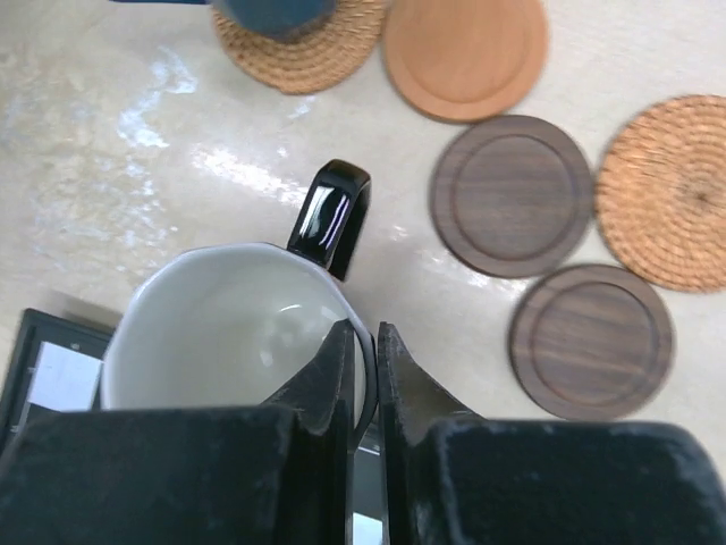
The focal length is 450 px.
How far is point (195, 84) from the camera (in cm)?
25.8
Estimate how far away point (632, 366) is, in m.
0.25
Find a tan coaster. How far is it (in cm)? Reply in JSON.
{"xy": [661, 184], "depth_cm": 24.3}
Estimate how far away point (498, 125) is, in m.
0.24
